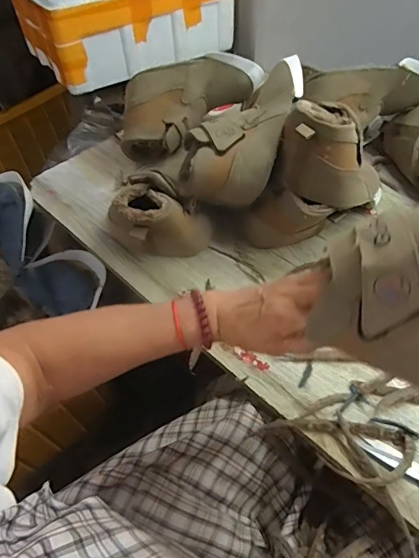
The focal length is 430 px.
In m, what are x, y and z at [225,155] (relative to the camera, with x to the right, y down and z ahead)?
(0.023, -0.167, 0.570)

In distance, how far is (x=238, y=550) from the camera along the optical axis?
19.11 inches

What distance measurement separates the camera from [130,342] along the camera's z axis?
412 mm

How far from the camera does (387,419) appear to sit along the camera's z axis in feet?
1.601

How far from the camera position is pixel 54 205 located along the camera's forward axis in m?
0.730

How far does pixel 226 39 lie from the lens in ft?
3.271

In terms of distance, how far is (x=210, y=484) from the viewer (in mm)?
500

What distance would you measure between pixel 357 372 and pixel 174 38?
79.2 cm

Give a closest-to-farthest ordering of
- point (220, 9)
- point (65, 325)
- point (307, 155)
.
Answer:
point (65, 325) → point (307, 155) → point (220, 9)

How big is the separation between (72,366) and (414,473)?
1.244 feet

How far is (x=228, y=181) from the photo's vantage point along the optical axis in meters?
0.572

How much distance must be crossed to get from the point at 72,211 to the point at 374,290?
558mm

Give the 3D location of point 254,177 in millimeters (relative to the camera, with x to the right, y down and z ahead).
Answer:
(62, -138, 567)

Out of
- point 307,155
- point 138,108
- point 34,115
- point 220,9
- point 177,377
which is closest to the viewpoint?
point 307,155

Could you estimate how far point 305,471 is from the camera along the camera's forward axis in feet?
1.756

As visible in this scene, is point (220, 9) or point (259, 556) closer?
point (259, 556)

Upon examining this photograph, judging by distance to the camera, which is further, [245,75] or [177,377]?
[177,377]

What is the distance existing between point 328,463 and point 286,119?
434 millimetres

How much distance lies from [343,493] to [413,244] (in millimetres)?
357

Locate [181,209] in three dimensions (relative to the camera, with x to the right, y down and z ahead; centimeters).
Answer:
(-3.7, -9.9, 60.1)

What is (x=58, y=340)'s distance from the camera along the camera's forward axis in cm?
39.4

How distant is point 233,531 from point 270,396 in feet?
0.515

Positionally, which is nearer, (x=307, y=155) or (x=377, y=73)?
(x=307, y=155)
